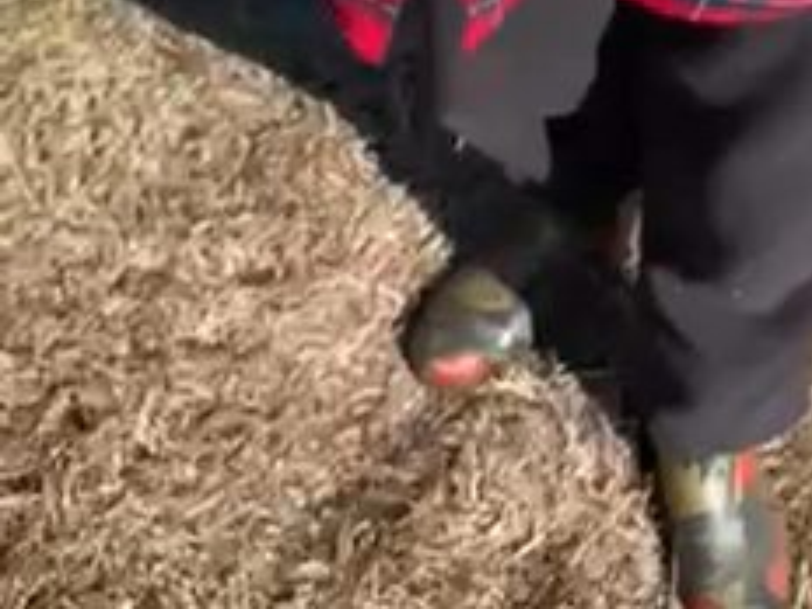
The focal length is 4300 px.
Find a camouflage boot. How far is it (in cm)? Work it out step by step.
Location: (498, 299)
Edge pixels: (414, 372), (621, 218)
Apparent size = sqrt((621 - 414)^2 + (372 - 218)^2) = 258 px
Real size ≈ 18.0 cm
Distance = focal length * real size / apparent size = 4300 * 18.0 / 258 = 300.0 cm
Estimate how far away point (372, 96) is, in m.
3.23
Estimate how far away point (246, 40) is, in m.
3.29
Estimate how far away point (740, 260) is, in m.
2.61
